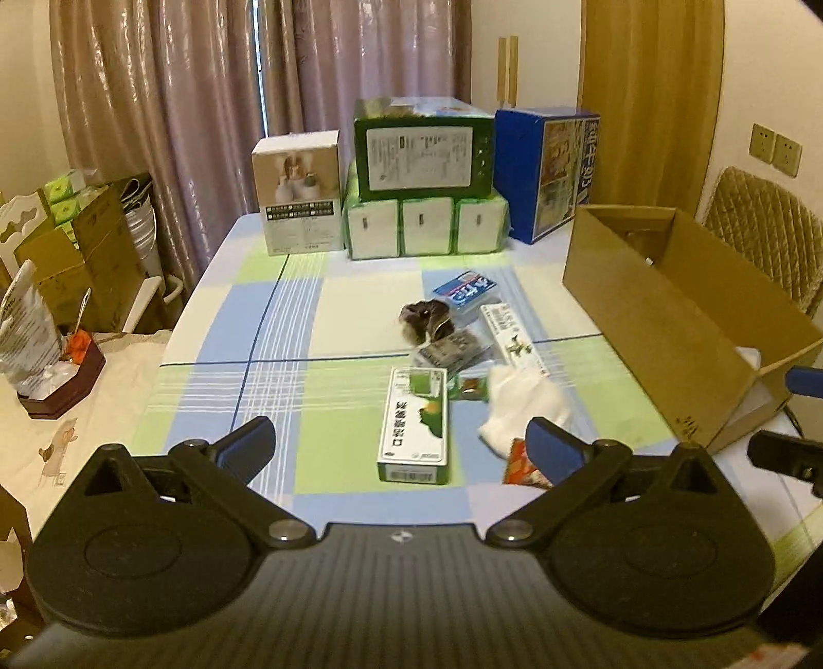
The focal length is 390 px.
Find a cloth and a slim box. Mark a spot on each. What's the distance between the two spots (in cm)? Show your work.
Cloth: pixel (521, 395), depth ~ 33.3 cm
Slim box: pixel (296, 168), depth ~ 53.7 cm
Offset across the image ~ 40.6 cm
Depth offset = 53.7 - 33.3 = 20.4 cm
Straight-line distance = sqrt(offset across the image**2 + depth offset**2) = sqrt(40.6**2 + 20.4**2) = 45.4 cm
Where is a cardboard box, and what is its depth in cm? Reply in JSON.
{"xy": [675, 300], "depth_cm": 31.1}
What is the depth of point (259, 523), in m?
0.061
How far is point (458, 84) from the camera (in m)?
1.322
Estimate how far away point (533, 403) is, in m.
0.328
